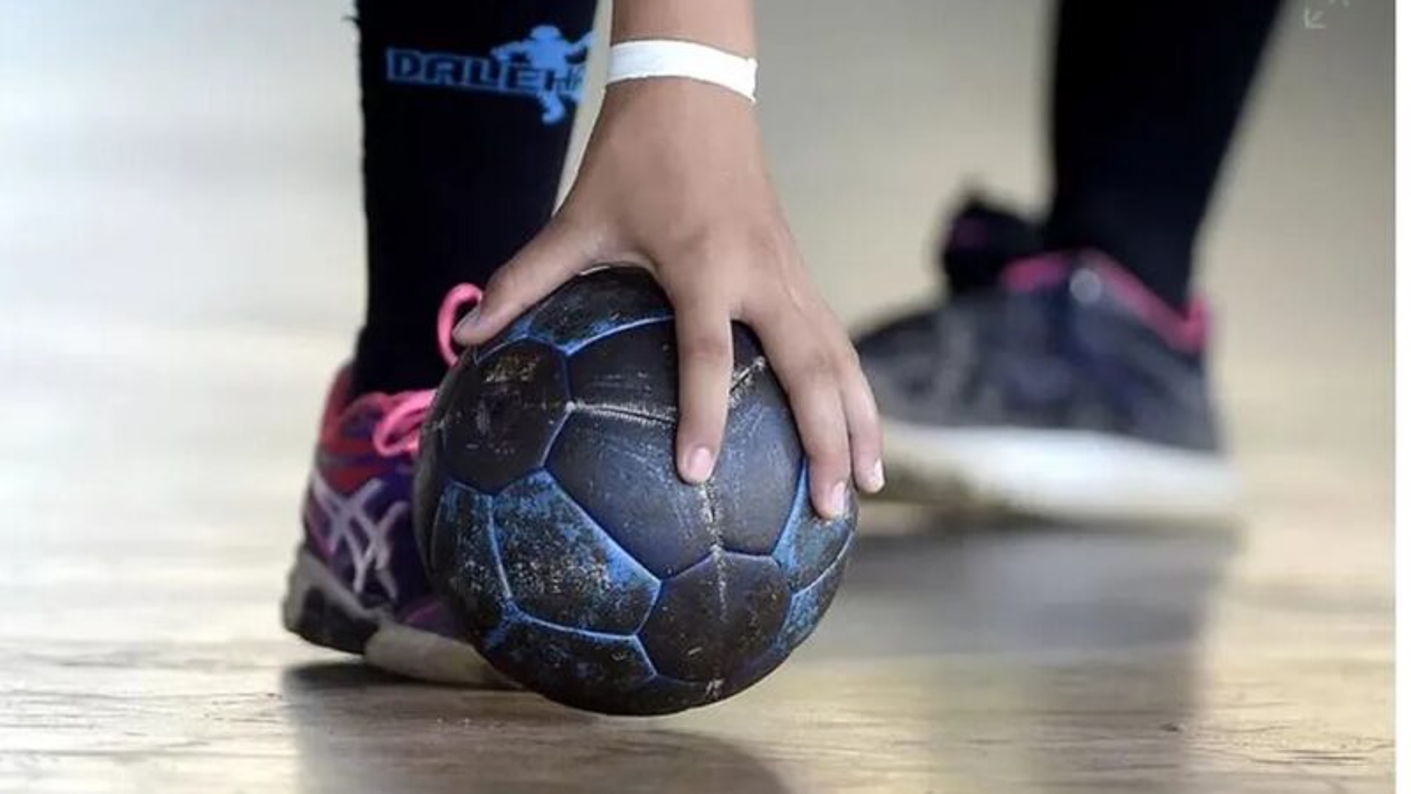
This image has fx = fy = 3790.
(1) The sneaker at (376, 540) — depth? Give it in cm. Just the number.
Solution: 157.7
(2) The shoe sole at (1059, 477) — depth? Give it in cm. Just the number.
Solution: 211.2
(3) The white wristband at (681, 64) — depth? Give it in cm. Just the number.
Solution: 141.2
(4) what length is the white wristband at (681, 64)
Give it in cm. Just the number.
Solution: 5.5
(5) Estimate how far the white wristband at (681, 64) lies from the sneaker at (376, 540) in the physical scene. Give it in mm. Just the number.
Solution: 278
